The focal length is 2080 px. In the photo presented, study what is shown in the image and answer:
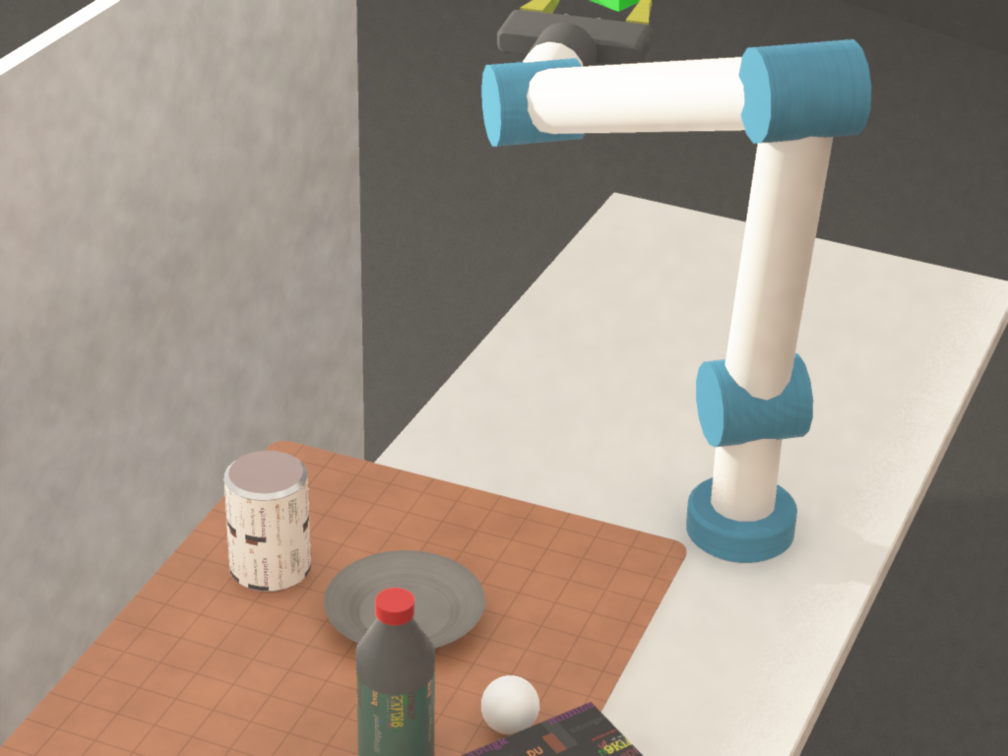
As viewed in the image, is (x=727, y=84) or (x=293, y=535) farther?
(x=293, y=535)

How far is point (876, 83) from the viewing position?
438.4cm

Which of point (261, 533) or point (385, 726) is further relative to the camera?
point (261, 533)

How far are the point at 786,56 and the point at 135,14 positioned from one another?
2.539 feet

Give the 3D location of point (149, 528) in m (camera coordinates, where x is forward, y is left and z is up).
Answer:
(2.417, 0.413, -0.175)

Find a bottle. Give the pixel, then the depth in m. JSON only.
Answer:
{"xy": [396, 681], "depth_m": 1.603}

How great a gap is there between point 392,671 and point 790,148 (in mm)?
529

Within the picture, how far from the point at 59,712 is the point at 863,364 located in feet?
3.12

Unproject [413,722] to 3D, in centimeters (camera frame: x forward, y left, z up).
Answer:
(163.1, 7.1, -27.0)

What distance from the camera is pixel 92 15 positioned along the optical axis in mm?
2057

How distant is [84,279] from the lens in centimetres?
215.6

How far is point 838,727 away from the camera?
269.8cm

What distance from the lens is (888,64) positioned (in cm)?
446.7

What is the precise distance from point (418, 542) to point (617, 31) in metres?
0.55

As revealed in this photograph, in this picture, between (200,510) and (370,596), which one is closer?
(370,596)

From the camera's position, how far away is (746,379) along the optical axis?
1.84 metres

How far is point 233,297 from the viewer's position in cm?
247.2

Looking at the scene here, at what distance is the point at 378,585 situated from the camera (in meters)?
1.88

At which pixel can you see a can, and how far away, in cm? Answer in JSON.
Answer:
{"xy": [268, 521], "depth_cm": 182.7}
